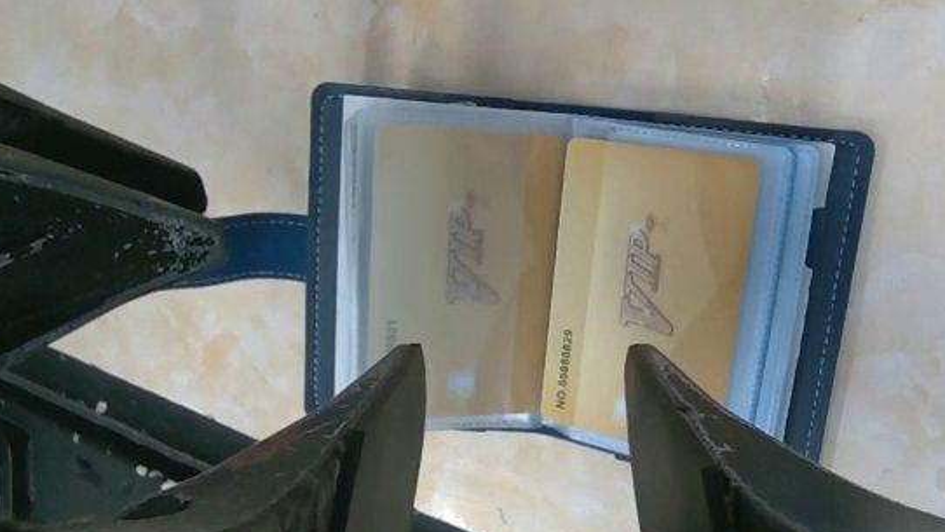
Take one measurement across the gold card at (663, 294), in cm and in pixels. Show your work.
Real size ≈ 5.3 cm
Edge pixels: (554, 283), (739, 303)
Size in pixels = √((739 - 554)² + (303 - 283)²) = 186 px
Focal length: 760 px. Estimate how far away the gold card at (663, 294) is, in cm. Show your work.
Distance from the camera = focal length · real size / size in pixels = 760 · 5.3 / 186 = 21.7 cm
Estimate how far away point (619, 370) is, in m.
0.22
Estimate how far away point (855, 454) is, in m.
0.20
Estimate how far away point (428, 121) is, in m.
0.21
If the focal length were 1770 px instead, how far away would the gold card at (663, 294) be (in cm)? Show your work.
Distance from the camera = focal length · real size / size in pixels = 1770 · 5.3 / 186 = 50.4 cm
